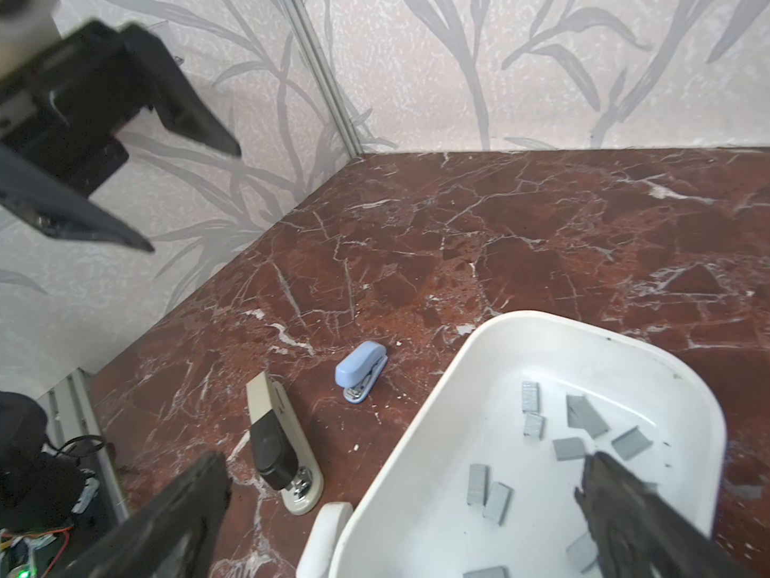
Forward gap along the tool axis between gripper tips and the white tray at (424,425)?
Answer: 0.125 metres or so.
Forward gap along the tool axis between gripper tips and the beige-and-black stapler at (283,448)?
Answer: 0.142 metres or so.
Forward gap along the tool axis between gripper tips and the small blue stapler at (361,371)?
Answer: 0.221 metres or so.
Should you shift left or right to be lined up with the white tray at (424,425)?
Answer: Right, judging by the image.
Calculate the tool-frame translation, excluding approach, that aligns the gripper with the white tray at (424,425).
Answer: To center the white tray at (424,425) on the tool axis, the gripper moves 0.021 metres to the right and 0.135 metres down.
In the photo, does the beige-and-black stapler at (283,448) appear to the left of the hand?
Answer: Yes
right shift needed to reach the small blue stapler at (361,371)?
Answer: No
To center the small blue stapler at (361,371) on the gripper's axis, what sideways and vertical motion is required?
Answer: To center the small blue stapler at (361,371) on the tool axis, the gripper moves 0.036 metres to the left and 0.173 metres down.
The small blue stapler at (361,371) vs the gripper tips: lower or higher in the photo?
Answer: The small blue stapler at (361,371) is higher in the photo.
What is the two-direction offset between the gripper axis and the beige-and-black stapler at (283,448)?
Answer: The gripper should go 0.094 metres to the left and 0.178 metres down.
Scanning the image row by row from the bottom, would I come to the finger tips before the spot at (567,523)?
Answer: No.
